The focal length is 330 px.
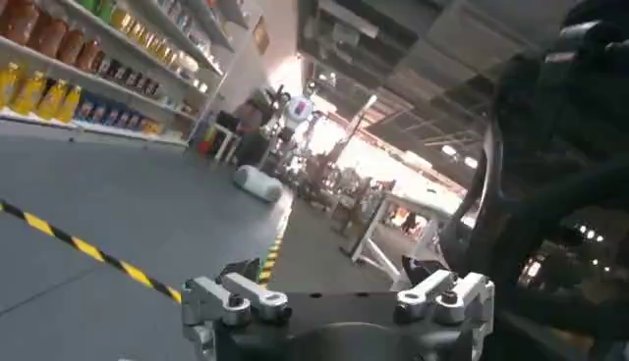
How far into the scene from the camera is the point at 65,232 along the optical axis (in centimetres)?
114.1

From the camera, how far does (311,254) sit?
2.819 metres

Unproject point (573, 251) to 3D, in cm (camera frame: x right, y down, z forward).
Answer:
(46.0, 11.7, 58.0)

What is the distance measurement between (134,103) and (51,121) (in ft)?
3.627

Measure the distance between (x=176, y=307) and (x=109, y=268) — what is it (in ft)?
0.860

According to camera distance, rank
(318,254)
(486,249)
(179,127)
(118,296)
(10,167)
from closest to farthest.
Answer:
(486,249), (118,296), (10,167), (318,254), (179,127)

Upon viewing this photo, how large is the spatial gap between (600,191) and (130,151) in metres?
3.166

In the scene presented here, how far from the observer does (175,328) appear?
0.975m

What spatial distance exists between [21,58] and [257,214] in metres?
2.078

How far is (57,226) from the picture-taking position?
115.5 cm

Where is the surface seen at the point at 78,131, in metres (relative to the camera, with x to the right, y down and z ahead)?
(-1.627, -0.372, 2.179)

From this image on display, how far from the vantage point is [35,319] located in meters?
0.750

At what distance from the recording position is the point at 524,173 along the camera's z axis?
610mm

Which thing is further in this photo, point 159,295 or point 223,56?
point 223,56

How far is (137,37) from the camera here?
254.2 cm

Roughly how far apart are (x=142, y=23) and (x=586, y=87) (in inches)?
113.81

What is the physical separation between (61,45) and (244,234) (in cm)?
153.0

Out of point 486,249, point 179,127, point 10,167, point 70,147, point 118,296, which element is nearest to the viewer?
point 486,249

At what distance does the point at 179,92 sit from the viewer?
375.9 centimetres

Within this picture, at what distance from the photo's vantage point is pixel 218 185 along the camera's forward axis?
3510 mm

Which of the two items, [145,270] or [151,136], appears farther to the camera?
[151,136]

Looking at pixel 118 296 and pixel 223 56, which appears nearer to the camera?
pixel 118 296

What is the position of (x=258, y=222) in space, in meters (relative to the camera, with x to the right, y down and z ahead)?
(-0.535, 0.317, 2.932)
